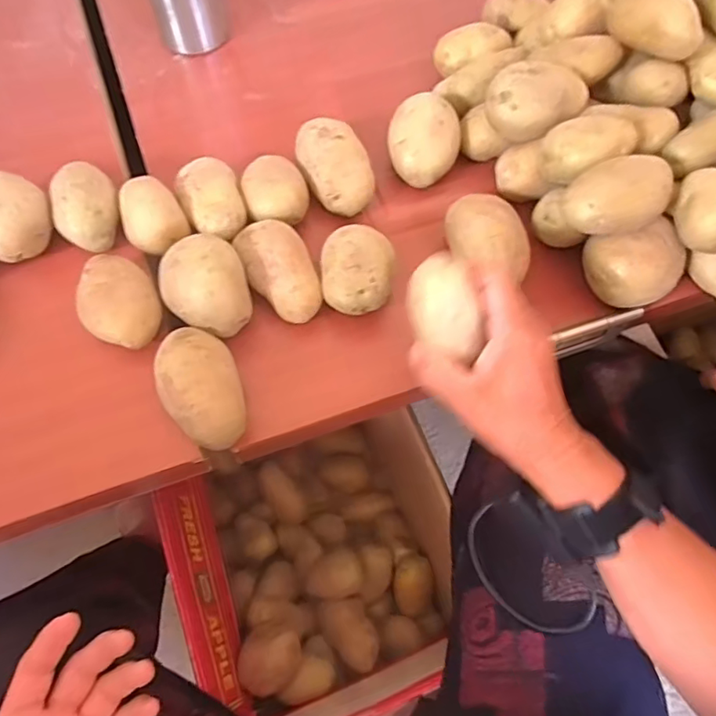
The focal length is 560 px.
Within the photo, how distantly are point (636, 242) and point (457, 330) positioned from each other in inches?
7.19

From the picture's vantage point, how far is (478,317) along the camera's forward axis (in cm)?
34.1

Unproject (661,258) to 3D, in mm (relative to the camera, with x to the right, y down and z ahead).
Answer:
(218, -70, 419)

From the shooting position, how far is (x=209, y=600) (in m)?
0.550

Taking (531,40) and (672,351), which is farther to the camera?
(672,351)

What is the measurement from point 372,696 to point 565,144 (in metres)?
0.521

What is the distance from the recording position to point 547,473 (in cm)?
32.4

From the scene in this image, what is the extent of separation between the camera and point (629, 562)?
31.7 centimetres

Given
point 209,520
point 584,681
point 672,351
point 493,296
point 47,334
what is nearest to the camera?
point 493,296

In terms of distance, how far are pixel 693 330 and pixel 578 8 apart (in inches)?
21.45

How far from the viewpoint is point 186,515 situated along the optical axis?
57.5 centimetres

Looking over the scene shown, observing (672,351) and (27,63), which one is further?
(672,351)

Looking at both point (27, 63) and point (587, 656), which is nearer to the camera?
point (587, 656)

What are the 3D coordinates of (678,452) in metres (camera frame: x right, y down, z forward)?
(0.300, 0.091, 0.533)

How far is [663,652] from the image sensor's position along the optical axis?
317 mm

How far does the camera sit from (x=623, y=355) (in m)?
0.586

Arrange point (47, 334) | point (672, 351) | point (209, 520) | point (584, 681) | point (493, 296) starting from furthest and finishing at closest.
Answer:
point (672, 351)
point (209, 520)
point (47, 334)
point (584, 681)
point (493, 296)

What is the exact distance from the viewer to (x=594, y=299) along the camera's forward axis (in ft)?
1.497

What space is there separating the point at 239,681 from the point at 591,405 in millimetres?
459

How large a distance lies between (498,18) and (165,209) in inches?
14.54

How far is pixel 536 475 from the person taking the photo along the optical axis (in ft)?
1.073

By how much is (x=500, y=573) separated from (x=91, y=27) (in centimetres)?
68.6

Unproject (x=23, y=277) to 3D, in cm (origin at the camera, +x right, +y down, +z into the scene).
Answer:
(-27.2, -6.4, 44.4)
